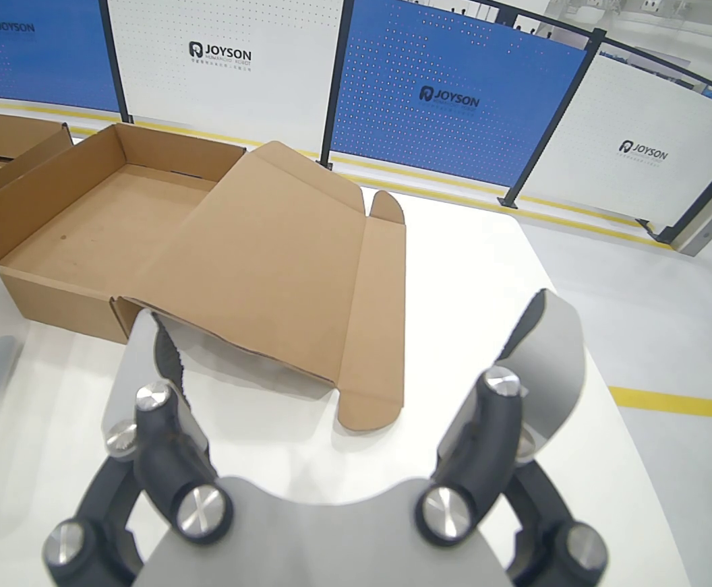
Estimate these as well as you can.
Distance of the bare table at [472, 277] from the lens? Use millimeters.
Approx. 474mm
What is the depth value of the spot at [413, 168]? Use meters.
Approx. 2.490m
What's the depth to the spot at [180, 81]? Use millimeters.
Approx. 2050mm
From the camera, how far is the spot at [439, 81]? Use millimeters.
Approx. 2047mm
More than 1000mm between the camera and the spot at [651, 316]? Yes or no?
Yes
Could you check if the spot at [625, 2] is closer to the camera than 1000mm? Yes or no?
No
